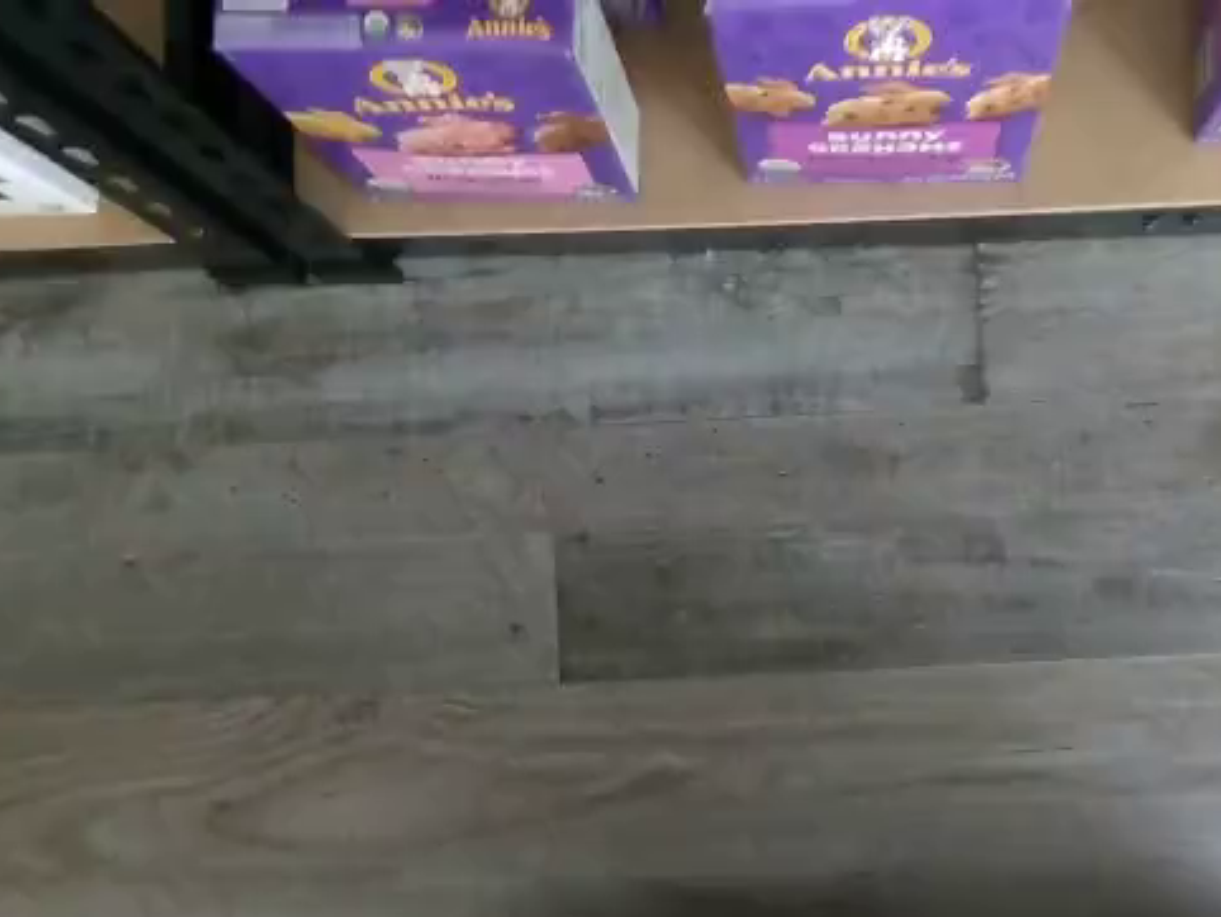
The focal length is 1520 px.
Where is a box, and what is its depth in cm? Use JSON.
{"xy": [844, 89], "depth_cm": 64.9}
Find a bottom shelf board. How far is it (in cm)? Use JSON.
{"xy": [1118, 150], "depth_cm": 76.5}
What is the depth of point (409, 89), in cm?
62.3
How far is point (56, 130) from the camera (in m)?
0.625
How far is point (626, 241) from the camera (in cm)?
84.7
